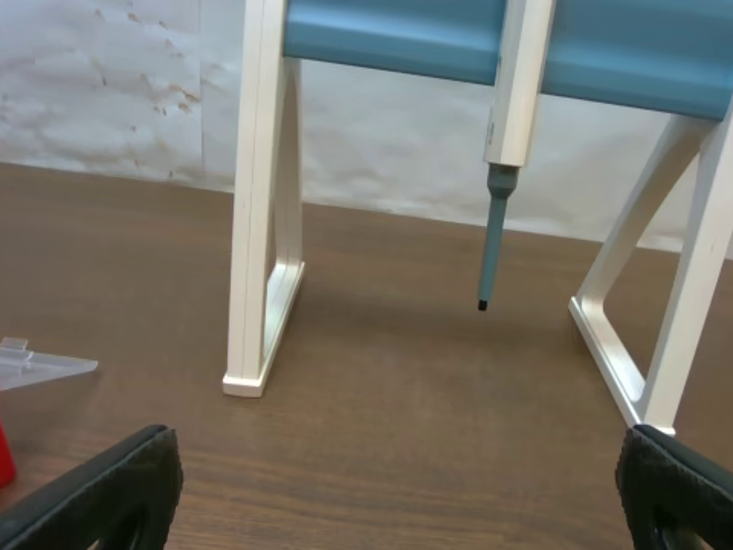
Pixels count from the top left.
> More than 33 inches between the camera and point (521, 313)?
No
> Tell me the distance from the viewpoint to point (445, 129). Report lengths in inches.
22.8 inches
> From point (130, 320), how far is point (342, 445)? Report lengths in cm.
20.1 centimeters
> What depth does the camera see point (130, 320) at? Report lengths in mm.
400 millimeters
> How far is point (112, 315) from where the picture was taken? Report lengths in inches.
15.9 inches
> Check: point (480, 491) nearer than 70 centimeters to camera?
Yes
